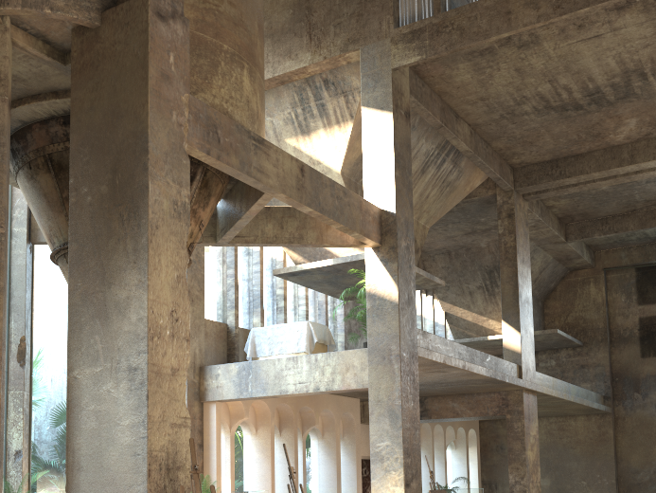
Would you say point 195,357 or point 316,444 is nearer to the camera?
point 195,357

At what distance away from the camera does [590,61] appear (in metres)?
16.6

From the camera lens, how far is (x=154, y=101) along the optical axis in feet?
27.5

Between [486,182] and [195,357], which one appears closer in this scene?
[195,357]

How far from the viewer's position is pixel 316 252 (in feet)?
59.6

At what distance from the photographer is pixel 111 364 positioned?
7832 millimetres

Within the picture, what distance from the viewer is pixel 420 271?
18.5 metres

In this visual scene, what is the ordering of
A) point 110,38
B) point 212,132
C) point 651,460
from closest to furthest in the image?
point 110,38 → point 212,132 → point 651,460

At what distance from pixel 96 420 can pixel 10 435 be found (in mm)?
5742

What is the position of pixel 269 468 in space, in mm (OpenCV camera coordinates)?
(-1254, 4760, 17476)

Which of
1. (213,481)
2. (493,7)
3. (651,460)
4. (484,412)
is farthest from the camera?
(651,460)

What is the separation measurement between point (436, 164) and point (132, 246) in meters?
12.5

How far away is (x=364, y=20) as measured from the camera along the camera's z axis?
15.8m

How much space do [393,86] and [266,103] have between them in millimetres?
3099

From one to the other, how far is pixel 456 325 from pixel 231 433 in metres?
12.9

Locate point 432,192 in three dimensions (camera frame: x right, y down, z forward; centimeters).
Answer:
(241, -120, 2010)

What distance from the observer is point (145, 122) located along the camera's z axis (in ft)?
27.1

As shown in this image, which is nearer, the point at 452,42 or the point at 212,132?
the point at 212,132

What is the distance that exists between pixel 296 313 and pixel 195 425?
506cm

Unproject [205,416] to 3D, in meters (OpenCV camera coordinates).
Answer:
(-2.43, 3.36, 16.23)

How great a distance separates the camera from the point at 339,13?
1613 cm

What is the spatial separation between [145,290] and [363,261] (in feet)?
32.0

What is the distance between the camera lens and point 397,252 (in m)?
14.4
